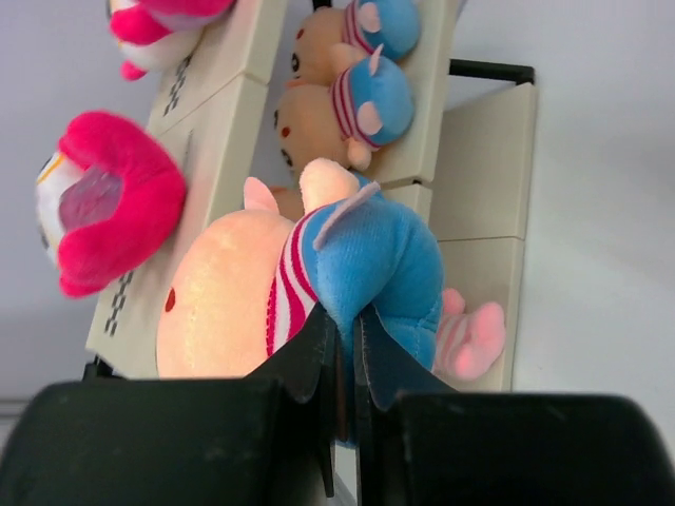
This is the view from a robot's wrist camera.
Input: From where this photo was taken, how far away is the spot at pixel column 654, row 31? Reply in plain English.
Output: It's roughly 49.5 centimetres from the lens.
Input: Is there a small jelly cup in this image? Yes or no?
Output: No.
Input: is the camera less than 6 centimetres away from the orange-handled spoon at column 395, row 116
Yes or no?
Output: I can't see the orange-handled spoon here.
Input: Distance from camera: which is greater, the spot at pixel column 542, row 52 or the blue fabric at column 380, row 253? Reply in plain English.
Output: The spot at pixel column 542, row 52.
